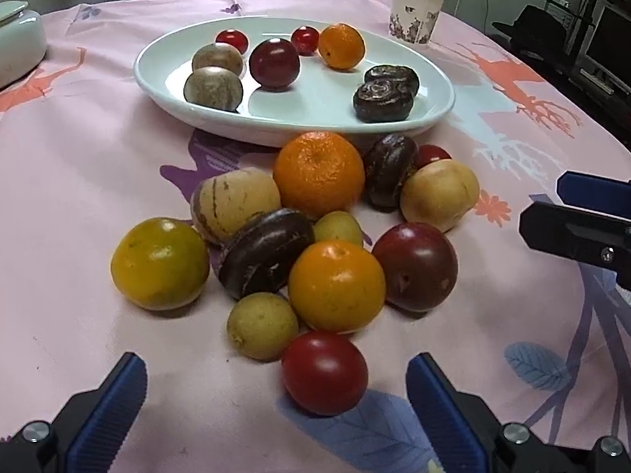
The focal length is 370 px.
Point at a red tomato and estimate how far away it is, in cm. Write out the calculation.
Location: (324, 372)
Opposite edges: (282, 373), (367, 373)
Span in pixels = 367 − 282 = 85 px
Real span ≈ 3.0 cm
Distance = focal length × real span ÷ span in pixels = 370 × 3.0 ÷ 85 = 13.1 cm
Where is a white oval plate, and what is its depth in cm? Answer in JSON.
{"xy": [317, 100], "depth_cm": 27.5}
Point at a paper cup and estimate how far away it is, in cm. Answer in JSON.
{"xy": [415, 3], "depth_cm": 34.7}
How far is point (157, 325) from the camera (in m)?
0.15
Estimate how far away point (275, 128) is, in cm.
18.8
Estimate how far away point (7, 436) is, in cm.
11.1
